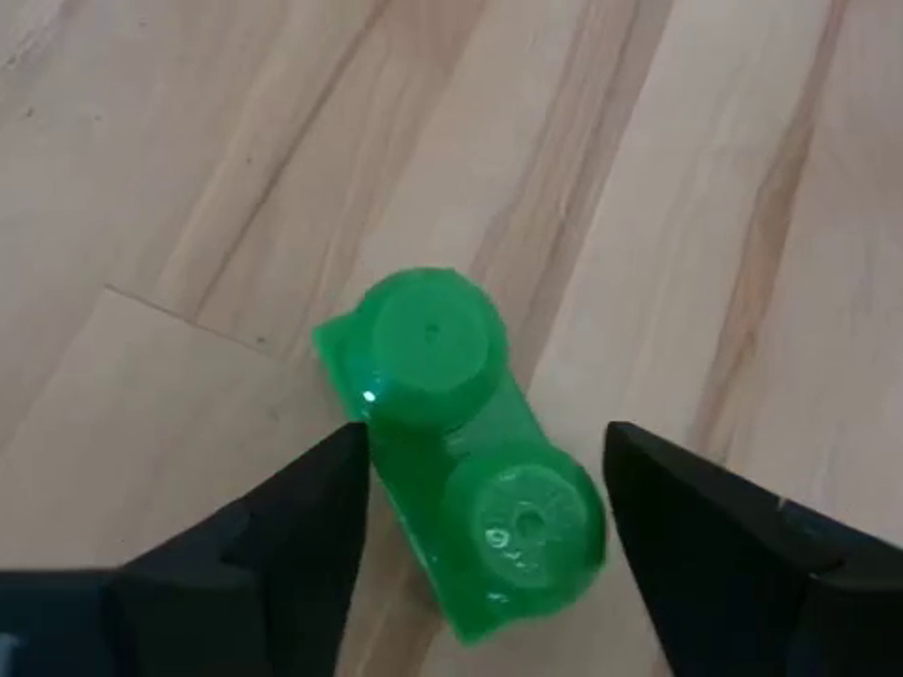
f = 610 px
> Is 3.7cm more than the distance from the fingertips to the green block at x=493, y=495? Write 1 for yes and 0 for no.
1
